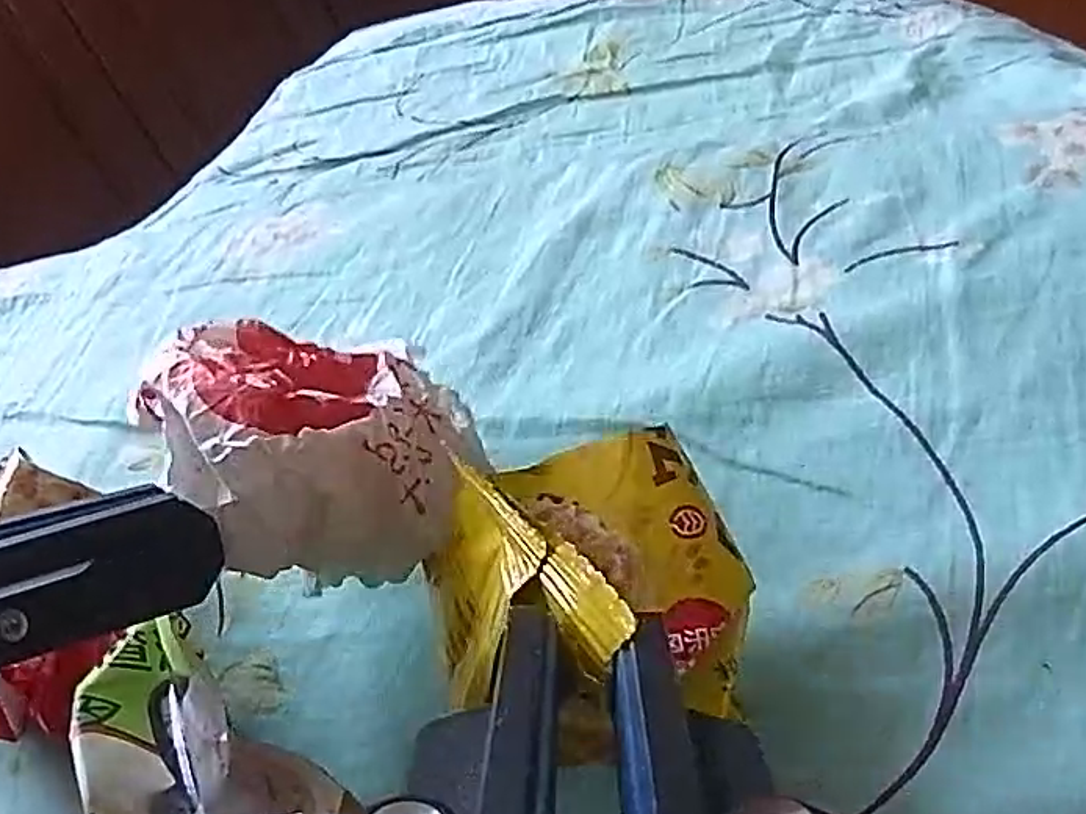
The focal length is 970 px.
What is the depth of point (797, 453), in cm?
19.2
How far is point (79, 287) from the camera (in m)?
0.371
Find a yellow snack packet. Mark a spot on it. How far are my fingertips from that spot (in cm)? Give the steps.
Where the fingertips would meet: at (579, 654), depth ≈ 12.9 cm
Yellow snack packet: at (617, 531), depth ≈ 13.8 cm
Forward = object depth − fingertip depth = 13.8 − 12.9 = 0.9 cm
Right of the fingertips ≈ 0.6 cm
Down from the fingertips ≈ -1.6 cm
Distance = √(forward² + right² + down²) = √(0.9² + 0.6² + (-1.6)²) = 1.9 cm
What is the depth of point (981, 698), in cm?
14.4
